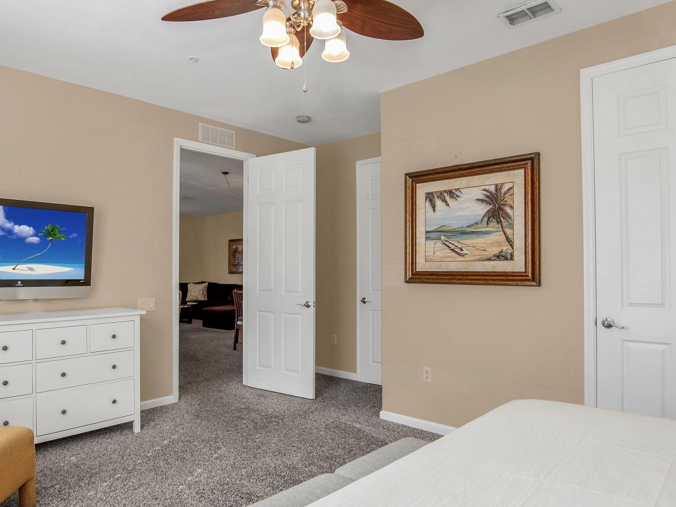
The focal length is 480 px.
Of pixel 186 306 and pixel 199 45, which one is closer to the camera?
pixel 199 45

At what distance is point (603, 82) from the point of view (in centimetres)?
279

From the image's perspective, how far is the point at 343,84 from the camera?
12.0 ft

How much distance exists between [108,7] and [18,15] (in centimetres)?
54

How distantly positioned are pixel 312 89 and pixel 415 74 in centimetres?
82

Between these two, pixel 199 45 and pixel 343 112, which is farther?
pixel 343 112

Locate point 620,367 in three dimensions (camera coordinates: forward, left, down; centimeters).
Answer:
(271, -154, 62)

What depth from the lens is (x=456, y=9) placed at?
2632 millimetres

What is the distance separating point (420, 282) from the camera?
11.5 ft

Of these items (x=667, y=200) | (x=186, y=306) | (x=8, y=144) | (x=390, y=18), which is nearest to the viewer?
(x=390, y=18)

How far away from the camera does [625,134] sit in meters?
2.71

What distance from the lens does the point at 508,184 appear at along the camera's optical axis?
3116mm

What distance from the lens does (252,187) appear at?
15.8 feet

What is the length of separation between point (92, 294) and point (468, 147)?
2980 millimetres

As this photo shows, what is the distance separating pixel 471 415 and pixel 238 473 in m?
1.56

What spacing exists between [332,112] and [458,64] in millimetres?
1345

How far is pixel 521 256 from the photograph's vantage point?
3.04 m

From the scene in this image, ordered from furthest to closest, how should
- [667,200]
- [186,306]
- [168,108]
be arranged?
[186,306] > [168,108] > [667,200]

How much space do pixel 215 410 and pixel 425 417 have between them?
1.69m

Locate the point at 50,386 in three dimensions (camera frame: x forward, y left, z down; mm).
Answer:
(2981, 1819, 840)

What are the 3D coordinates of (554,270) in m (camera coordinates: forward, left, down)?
(2.94, -1.29, 0.10)

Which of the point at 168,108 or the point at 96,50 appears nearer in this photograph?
the point at 96,50

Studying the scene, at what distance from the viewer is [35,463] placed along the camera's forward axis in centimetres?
237
